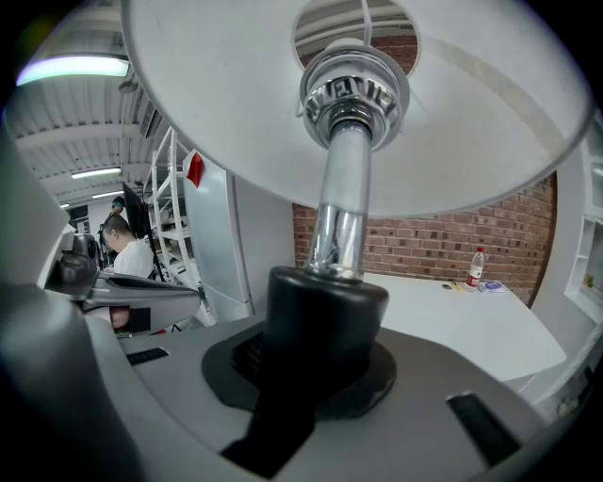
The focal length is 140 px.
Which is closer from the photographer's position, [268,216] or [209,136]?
[209,136]

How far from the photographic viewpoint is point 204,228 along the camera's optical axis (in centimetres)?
68.9

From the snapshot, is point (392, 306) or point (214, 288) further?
point (214, 288)

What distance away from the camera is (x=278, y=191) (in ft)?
0.448

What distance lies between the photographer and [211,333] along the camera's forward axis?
0.197 ft

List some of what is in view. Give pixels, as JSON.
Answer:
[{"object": "lamp", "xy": [341, 201]}]

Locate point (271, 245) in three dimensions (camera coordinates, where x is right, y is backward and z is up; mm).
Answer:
(-183, -850, -22)

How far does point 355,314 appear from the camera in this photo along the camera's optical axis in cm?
4.1

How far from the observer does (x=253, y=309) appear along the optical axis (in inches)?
28.54

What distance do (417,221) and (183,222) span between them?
2.193 m

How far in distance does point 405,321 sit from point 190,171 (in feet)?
3.900

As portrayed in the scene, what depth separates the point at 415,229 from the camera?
28.54 inches

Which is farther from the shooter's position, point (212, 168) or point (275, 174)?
point (212, 168)

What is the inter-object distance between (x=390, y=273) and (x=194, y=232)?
129.8cm

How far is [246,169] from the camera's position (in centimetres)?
11.9

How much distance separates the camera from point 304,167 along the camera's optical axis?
0.119 metres

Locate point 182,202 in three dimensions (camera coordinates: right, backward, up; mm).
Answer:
(-1894, -1827, 614)

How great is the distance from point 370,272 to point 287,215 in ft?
2.315
